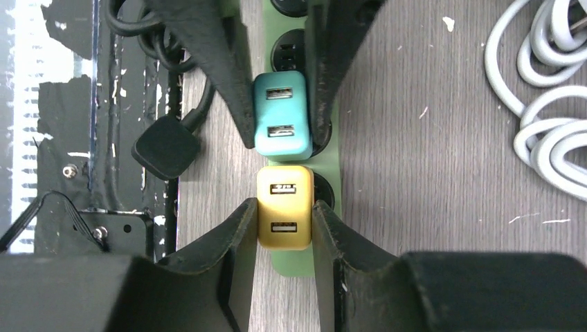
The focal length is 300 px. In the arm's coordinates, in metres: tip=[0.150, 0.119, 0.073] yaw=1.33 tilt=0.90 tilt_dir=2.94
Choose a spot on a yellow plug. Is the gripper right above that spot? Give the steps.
Yellow plug: pixel (284, 181)
Spot straight below the gripper: (283, 205)
Gap right in the image: about 0.000 m
Gap up in the image: about 0.012 m
Image right, in the arm's axes = (cos(yaw), sin(yaw)) = (cos(1.33), sin(1.33)) = (0.238, 0.971)
Image up, in the arm's axes = (-sin(yaw), cos(yaw)) = (-0.971, 0.238)
Move = gap right * image right + gap up * image up = 0.000 * (0.238, 0.971) + 0.012 * (-0.971, 0.238) = (-0.012, 0.003) m
Goal = tip + move = (0.150, 0.119) + (-0.012, 0.003) = (0.138, 0.122) m
Length of the move = sqrt((-0.012)^2 + 0.003^2) = 0.012 m
Lined up (within 0.02 m)? 0.012 < 0.02, so yes
